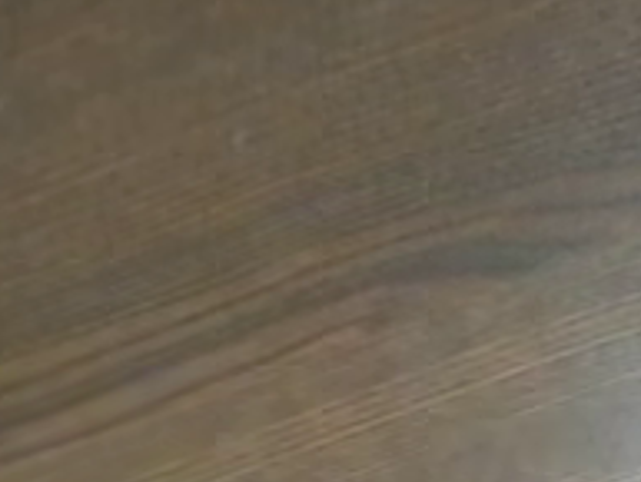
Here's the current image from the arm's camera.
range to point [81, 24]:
30.6 centimeters
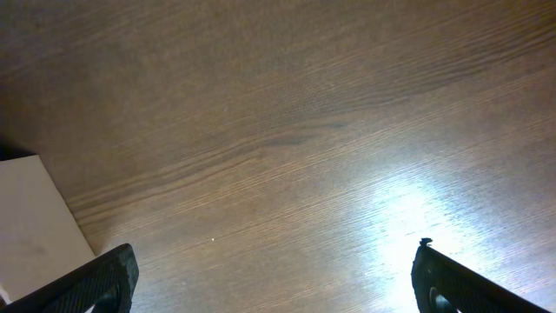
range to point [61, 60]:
29.2 centimeters
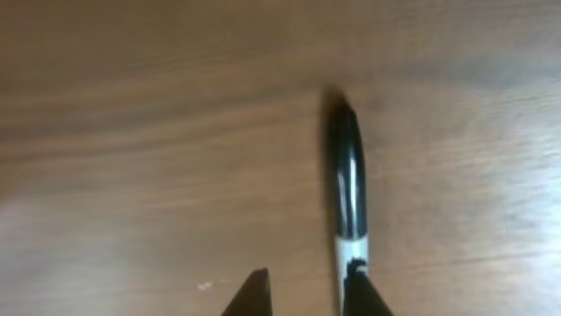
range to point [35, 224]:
22.1 centimeters
